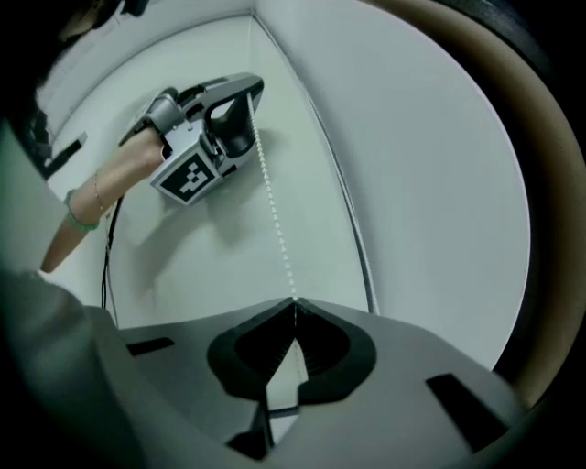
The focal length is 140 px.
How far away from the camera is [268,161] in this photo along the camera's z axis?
273 mm

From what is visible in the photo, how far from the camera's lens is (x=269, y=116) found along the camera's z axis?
281mm

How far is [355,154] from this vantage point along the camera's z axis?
0.835 ft

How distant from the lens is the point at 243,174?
10.41 inches

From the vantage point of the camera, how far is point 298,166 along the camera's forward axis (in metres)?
0.279

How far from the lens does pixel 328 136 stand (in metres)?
0.290

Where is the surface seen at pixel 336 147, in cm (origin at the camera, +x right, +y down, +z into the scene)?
(9.9, -19.8, 28.8)

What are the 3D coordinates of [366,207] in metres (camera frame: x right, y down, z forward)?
(0.147, -0.051, 0.260)

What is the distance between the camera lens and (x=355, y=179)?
0.880 ft

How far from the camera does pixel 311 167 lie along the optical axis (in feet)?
0.921

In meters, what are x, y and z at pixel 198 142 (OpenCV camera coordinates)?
(-0.085, -0.079, 0.095)

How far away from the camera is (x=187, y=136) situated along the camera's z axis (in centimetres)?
9.2
